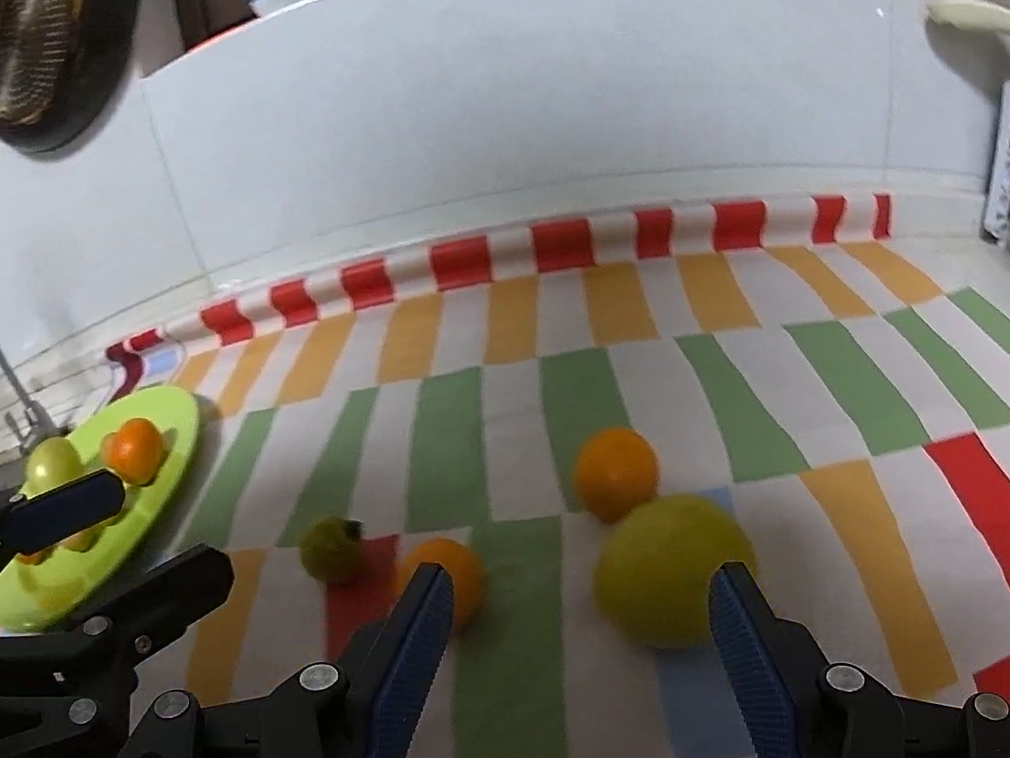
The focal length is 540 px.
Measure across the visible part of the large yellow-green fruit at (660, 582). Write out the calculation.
Physical size ≈ 4.8 cm
Edge pixels: (625, 632), (716, 505)
Size in the image = √((716 - 625)² + (632 - 505)²) = 156 px
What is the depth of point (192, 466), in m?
0.270
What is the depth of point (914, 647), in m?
0.151
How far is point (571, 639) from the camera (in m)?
0.177
